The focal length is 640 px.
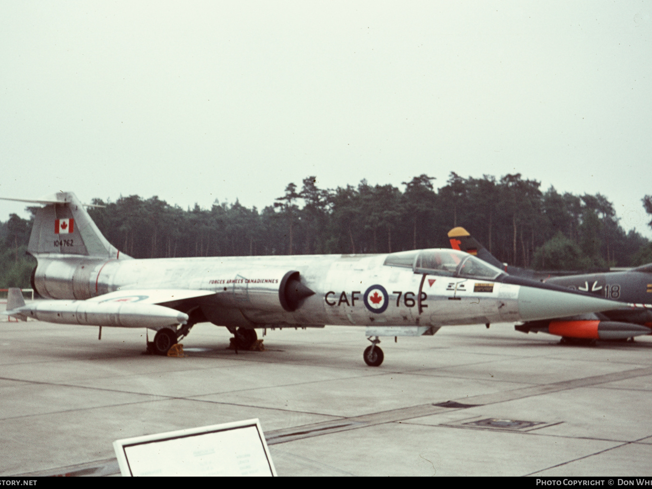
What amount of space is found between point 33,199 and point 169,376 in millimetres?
7669

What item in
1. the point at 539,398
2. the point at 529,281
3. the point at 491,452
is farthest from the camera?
the point at 529,281

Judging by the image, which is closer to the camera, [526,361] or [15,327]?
[526,361]

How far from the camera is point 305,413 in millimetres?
6915

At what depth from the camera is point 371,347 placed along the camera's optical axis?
11161mm

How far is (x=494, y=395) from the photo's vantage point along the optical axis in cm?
827

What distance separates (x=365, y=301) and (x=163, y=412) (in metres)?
4.82

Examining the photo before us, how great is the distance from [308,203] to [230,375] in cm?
824

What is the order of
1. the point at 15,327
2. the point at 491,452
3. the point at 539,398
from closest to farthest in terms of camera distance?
the point at 491,452
the point at 539,398
the point at 15,327

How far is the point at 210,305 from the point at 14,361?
3.63 meters

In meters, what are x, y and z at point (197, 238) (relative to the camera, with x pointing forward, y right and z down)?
(16.33, -3.29, -0.15)

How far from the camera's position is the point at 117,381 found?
914 cm

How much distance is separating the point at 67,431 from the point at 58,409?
1208mm

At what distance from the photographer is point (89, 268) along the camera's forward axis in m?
14.9

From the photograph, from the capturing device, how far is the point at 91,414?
671cm

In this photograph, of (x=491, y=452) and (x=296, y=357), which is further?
(x=296, y=357)

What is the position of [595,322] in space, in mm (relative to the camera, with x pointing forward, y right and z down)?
(15408, 6508, 1881)

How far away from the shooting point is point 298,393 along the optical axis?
8220mm

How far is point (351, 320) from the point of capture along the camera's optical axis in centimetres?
1118

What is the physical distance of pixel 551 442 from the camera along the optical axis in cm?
551

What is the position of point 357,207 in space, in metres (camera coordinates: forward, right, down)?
(18.73, 0.93, -1.08)

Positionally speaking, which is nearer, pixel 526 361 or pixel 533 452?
pixel 533 452

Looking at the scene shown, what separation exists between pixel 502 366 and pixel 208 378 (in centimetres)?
538
